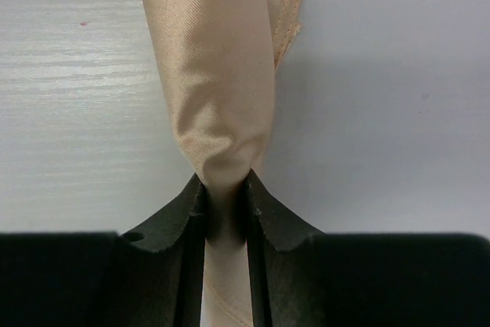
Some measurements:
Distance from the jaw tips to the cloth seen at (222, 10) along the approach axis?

25 mm more.

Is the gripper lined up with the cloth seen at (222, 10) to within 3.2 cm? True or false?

False.

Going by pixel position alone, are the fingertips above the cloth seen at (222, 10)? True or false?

False.

